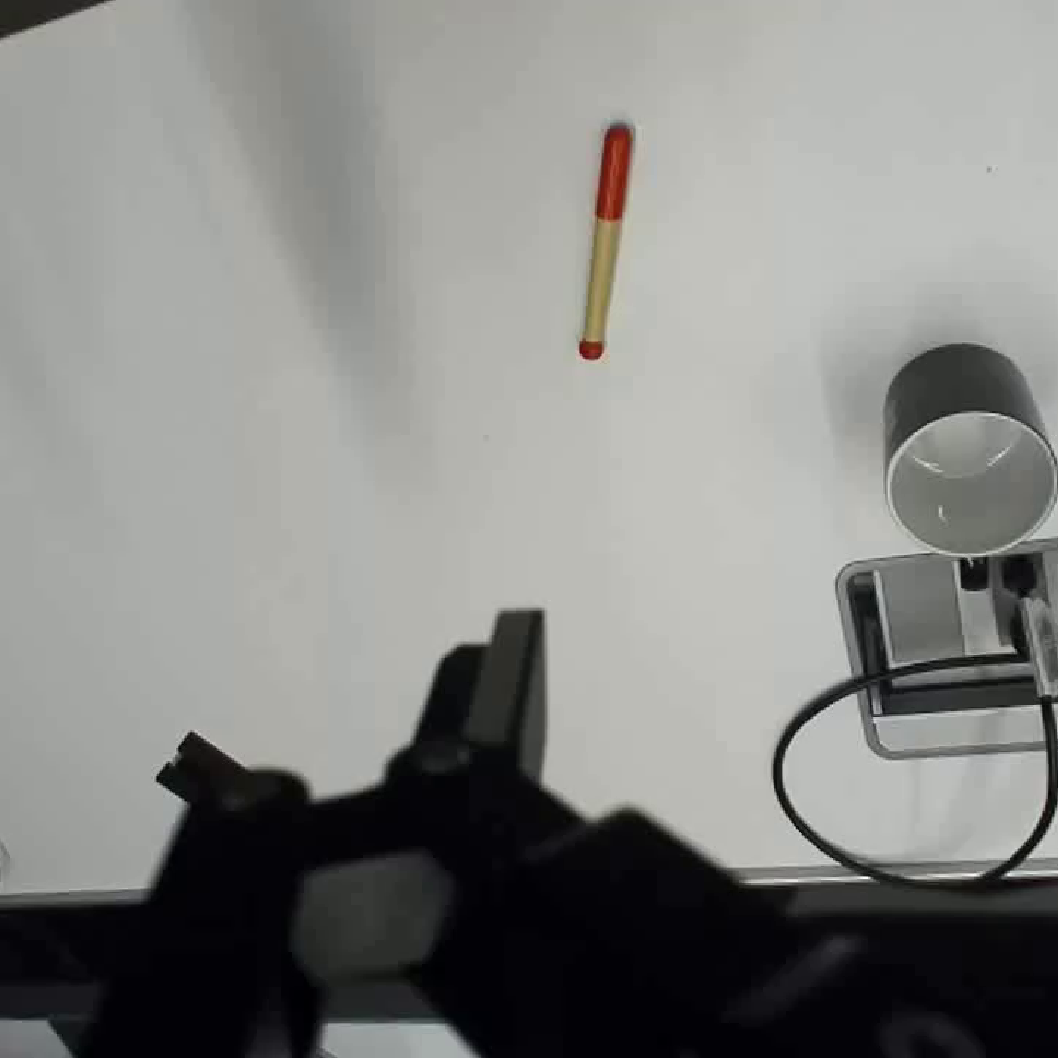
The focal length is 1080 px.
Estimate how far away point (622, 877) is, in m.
0.090
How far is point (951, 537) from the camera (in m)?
0.565
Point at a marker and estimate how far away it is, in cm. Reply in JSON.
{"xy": [616, 149], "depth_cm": 57.4}
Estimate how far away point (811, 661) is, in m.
0.734
